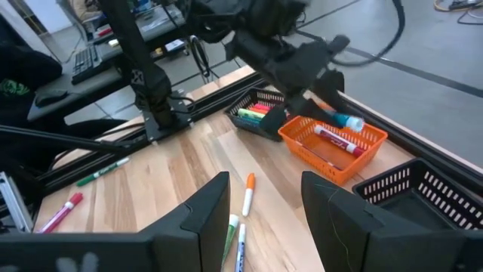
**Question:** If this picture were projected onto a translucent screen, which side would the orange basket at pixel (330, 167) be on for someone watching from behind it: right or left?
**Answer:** left

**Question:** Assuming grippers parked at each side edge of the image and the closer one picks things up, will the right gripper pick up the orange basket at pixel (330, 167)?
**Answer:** yes

